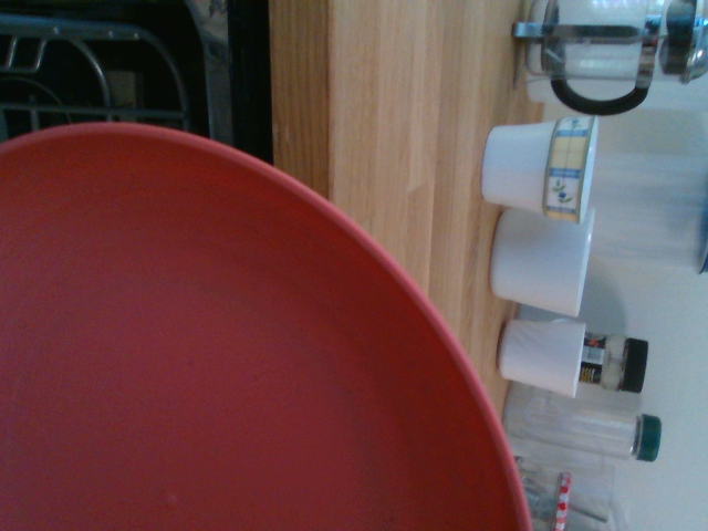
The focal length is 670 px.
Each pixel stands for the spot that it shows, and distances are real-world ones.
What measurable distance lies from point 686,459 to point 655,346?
153mm

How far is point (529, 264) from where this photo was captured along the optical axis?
59.5 cm

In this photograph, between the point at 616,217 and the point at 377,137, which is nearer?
the point at 377,137

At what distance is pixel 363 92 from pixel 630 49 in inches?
13.64

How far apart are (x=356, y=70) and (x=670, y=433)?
779 millimetres

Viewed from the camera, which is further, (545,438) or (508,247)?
(545,438)

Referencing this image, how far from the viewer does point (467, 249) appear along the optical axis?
52.0cm

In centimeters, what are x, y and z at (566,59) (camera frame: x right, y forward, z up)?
(17.7, 56.6, 16.8)

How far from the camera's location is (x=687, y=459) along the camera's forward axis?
864 mm

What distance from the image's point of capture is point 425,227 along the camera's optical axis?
0.398m

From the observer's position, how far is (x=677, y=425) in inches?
33.87

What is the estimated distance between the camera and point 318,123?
24.9cm

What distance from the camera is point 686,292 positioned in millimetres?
826

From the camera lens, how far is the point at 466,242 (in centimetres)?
51.2

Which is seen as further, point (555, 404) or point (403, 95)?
point (555, 404)

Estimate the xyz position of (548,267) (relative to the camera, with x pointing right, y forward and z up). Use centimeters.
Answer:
(16.8, 58.8, -0.7)

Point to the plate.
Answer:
(222, 354)

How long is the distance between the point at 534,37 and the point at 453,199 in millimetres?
198
